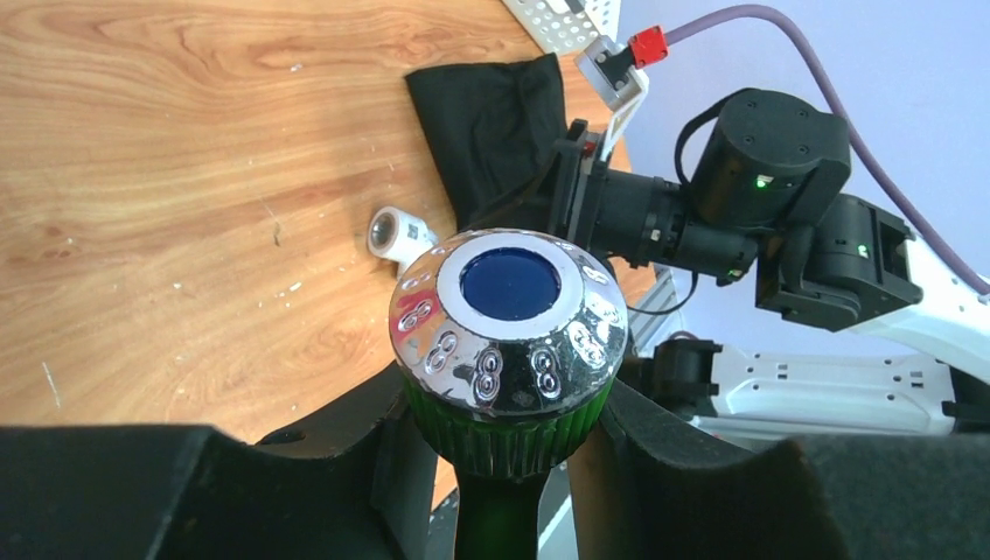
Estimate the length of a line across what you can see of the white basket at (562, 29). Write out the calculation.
Physical size: about 10.5 cm
Edges: (523, 26), (616, 26)
Size in the image = 616 - 523 = 93 px
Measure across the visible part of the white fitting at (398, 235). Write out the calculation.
Physical size: about 4.0 cm
Edges: (379, 256), (417, 217)
Size in the image = sqrt((417 - 379)^2 + (256 - 217)^2) = 54 px
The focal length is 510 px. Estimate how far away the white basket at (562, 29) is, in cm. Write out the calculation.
Depth = focal length * physical size / size in the image = 510 * 10.5 / 93 = 57.6 cm
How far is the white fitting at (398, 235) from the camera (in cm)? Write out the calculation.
Depth = focal length * physical size / size in the image = 510 * 4.0 / 54 = 37.8 cm
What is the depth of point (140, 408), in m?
0.259
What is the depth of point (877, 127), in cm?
63.9
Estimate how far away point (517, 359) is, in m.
0.071
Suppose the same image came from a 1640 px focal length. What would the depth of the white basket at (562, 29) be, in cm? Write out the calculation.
Depth = focal length * physical size / size in the image = 1640 * 10.5 / 93 = 185.2 cm
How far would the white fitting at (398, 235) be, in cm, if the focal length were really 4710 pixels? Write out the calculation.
Depth = focal length * physical size / size in the image = 4710 * 4.0 / 54 = 348.9 cm
